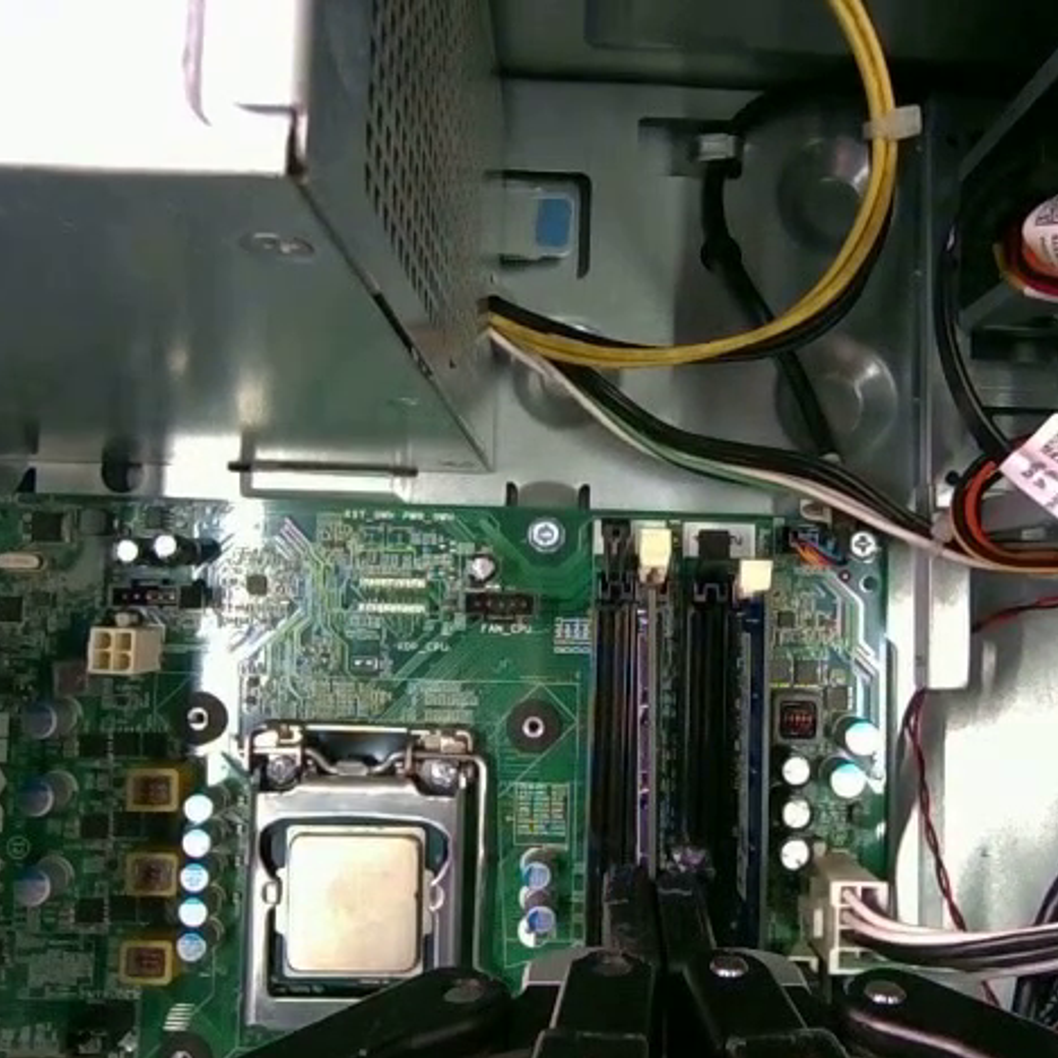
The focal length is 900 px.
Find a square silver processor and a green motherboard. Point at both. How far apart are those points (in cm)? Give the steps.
Square silver processor: at (353, 909), depth ≈ 19.5 cm
Green motherboard: at (181, 724), depth ≈ 20.2 cm
Gap in the image plane ≈ 5.7 cm
Depth gap = 20.2 - 19.5 = 0.7 cm
Total distance = sqrt(gap in the image plane^2 + depth gap^2) = sqrt(5.7^2 + 0.7^2) = 5.7 cm
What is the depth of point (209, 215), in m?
0.072
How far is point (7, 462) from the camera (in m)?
0.211
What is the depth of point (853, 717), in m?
0.201
